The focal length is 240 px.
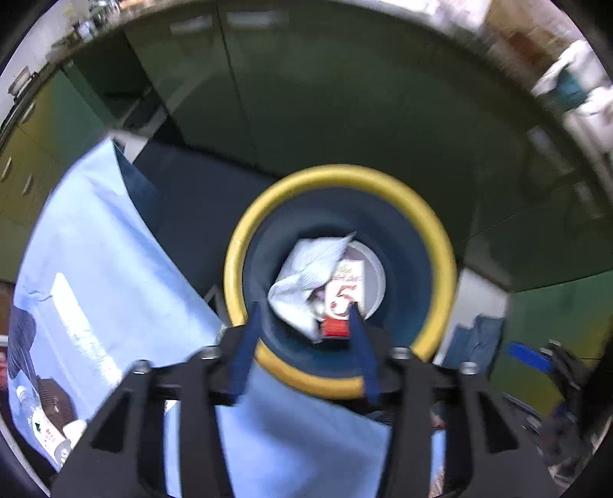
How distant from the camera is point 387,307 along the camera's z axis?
0.311 meters

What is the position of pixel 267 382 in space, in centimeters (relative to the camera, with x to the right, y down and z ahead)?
(-3.0, 11.1, 17.5)

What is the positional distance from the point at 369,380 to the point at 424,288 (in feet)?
0.641

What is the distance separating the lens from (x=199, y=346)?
0.519ft

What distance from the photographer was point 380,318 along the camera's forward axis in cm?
31.5

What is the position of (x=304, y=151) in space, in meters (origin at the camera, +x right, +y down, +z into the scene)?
(0.000, -0.302, 0.674)

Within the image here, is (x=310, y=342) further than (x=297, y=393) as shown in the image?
Yes

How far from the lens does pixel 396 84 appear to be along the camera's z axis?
1.036 ft

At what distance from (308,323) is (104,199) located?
0.306 metres

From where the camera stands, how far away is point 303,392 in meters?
0.191

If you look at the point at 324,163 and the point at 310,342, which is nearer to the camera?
the point at 310,342

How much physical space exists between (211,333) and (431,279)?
0.720 ft

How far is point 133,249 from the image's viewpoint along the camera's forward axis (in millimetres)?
183

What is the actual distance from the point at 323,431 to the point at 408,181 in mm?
601

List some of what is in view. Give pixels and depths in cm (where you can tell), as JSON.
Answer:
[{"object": "dark blue trash bin", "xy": [406, 245], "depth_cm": 25.8}, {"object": "crumpled white paper towel", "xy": [306, 284]}, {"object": "blue-covered tabletop", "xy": [99, 268]}, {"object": "glossy printed carton", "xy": [345, 295], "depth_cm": 31.5}]

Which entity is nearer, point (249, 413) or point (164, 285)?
point (249, 413)

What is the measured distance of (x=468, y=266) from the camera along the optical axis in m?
0.830

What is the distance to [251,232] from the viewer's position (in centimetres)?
22.7
